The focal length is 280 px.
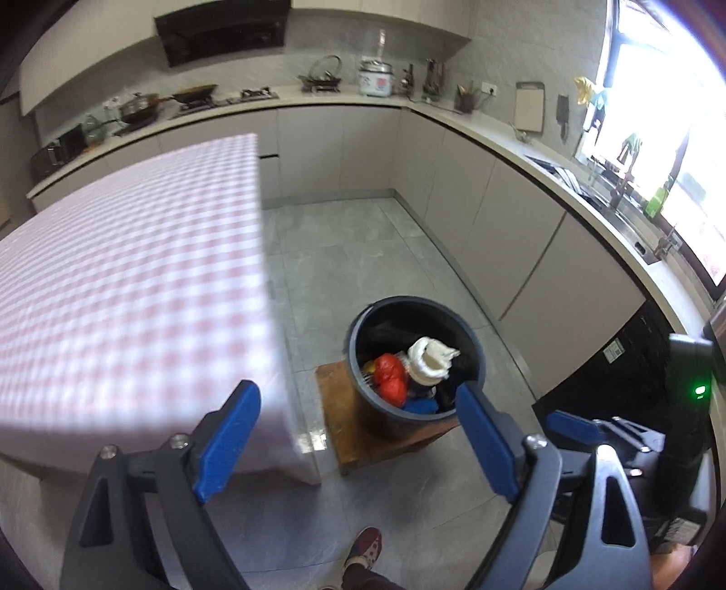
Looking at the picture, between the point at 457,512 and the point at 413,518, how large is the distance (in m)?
0.176

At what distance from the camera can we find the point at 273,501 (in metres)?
0.785

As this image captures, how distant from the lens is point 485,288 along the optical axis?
1328 mm

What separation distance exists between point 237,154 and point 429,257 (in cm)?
140.5

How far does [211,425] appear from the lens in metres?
0.084

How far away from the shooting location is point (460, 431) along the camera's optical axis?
3.297 feet

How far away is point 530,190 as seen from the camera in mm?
880

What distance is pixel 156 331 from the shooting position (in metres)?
0.204

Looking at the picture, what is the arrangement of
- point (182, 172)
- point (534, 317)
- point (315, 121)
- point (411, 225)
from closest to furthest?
1. point (182, 172)
2. point (534, 317)
3. point (315, 121)
4. point (411, 225)

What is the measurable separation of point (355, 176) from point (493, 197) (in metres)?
1.127

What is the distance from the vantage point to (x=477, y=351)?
0.456 metres

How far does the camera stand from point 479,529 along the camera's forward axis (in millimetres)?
729

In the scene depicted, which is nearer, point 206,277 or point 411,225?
point 206,277

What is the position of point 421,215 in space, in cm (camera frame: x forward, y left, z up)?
(177.5, -45.9, 63.6)

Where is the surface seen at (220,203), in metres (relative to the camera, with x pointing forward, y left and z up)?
(0.343, 0.190, 0.151)

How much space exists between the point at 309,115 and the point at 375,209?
34.00 inches

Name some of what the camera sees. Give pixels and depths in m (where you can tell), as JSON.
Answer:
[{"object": "black trash bucket", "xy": [363, 404]}, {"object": "pink checked cloth", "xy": [127, 282], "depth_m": 0.238}, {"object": "low wooden stool", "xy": [345, 436], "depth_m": 0.578}]

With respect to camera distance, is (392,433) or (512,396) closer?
(392,433)
